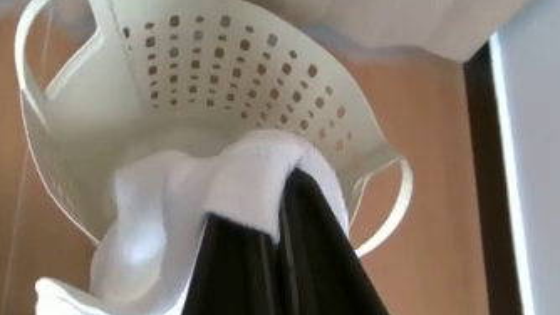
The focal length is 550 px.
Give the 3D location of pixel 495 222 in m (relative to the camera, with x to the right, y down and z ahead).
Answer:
(0.375, 0.115, 0.990)

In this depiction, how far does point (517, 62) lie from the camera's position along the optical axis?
996 millimetres

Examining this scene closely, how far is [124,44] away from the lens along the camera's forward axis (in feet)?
2.390

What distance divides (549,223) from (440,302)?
218 millimetres

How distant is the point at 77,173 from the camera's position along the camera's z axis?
0.765m

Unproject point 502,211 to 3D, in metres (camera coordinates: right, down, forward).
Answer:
(0.380, 0.096, 0.973)

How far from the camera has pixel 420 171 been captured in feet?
3.447

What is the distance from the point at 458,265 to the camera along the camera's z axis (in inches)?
39.05

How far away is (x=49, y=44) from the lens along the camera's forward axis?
999 millimetres

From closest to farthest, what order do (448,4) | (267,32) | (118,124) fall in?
(267,32), (118,124), (448,4)

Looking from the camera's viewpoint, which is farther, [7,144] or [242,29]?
[7,144]

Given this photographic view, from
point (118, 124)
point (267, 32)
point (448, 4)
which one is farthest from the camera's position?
point (448, 4)

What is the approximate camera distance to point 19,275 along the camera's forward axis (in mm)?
823

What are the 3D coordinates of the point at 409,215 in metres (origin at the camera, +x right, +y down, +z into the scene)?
(0.233, 0.106, 1.010)

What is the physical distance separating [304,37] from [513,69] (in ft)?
1.526

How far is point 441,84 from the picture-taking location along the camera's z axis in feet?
3.732

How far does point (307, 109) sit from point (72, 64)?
0.330 metres

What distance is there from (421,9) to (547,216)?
1.361ft

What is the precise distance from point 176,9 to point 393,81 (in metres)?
0.540

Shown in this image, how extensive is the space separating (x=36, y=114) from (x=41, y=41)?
444 mm

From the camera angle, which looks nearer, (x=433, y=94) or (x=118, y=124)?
(x=118, y=124)

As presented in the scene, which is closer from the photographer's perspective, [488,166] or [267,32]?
[267,32]

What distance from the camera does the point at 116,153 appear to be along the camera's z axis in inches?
35.33
